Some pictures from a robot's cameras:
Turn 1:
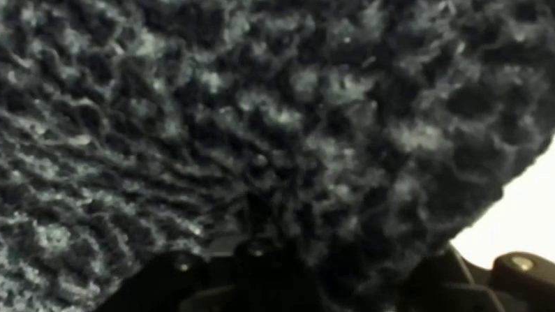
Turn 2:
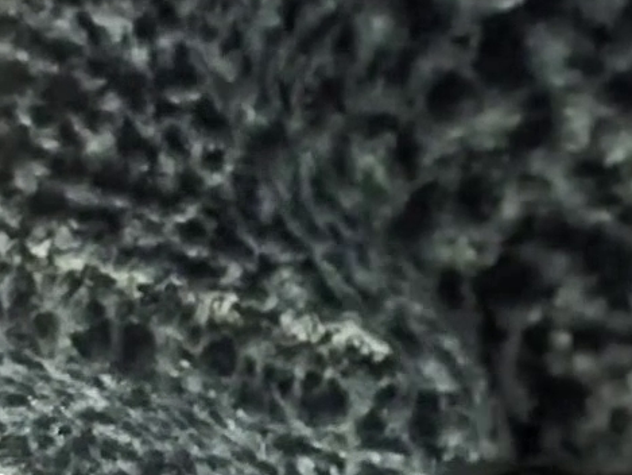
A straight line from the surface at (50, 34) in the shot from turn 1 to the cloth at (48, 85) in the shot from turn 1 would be 1.5 cm long.
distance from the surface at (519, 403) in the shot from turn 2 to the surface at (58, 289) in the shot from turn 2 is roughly 10.6 cm
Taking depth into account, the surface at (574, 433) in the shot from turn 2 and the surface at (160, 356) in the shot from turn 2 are 9.5 cm apart.
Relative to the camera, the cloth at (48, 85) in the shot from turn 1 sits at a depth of 13.9 cm.
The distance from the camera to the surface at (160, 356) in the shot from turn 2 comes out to 19.9 cm.
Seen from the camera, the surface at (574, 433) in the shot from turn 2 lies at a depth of 13.0 cm.
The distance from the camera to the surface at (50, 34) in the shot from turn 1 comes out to 13.3 cm.
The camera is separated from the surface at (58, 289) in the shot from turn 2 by 20.3 cm.
